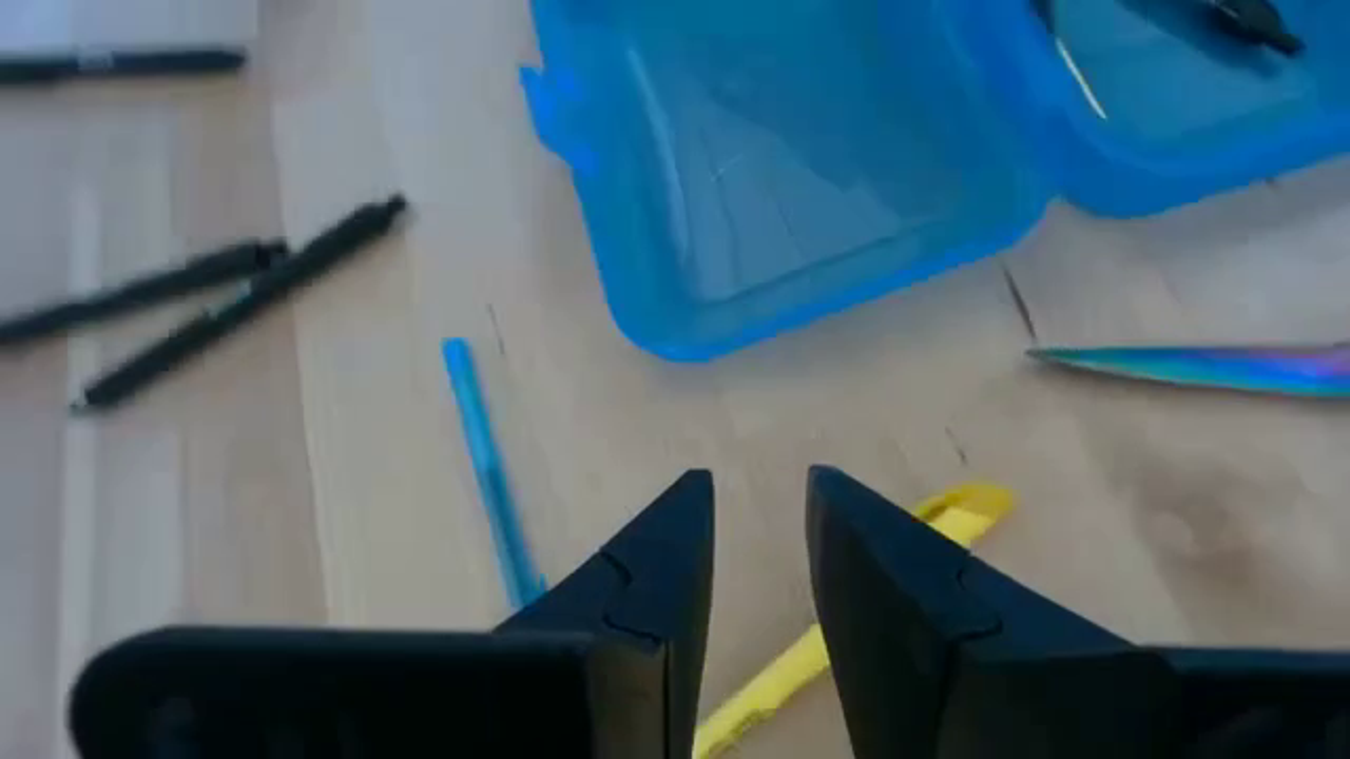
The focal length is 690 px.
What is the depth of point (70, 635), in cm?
22.2
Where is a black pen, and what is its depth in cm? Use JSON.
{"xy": [334, 245], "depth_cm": 25.7}
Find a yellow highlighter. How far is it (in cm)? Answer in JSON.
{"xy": [967, 507], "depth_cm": 18.9}
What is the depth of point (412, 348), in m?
0.24
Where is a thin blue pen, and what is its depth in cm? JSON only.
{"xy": [522, 578], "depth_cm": 20.8}
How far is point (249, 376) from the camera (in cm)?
24.9
